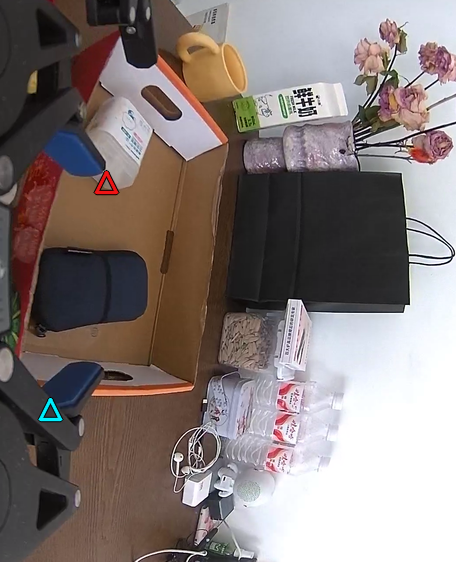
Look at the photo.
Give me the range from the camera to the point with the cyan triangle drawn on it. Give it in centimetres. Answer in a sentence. It's roughly 6.8 cm from the lens.
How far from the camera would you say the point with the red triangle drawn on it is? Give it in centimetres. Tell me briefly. Approximately 30.2 cm.
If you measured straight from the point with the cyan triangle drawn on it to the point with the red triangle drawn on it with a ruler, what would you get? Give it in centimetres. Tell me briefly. 28.0 cm or so.
